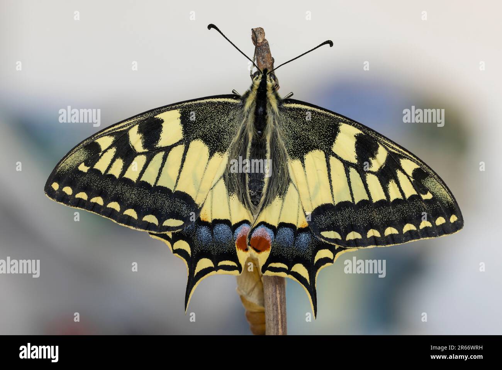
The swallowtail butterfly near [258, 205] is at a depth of 0.12 m.
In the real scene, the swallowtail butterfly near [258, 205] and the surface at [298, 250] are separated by 0.01 m, point to point.
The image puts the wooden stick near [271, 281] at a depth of 0.12 m.
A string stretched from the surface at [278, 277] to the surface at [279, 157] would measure 0.02 m.
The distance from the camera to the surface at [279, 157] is 0.12 m.
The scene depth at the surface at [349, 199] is 0.12 m.
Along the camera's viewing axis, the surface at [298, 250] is 0.12 m out.
